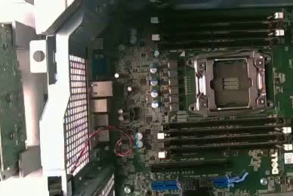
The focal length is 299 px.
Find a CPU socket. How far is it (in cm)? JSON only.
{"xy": [231, 82], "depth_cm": 36.0}
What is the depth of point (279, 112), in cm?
36.3
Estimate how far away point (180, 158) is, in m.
0.357
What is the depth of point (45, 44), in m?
0.224
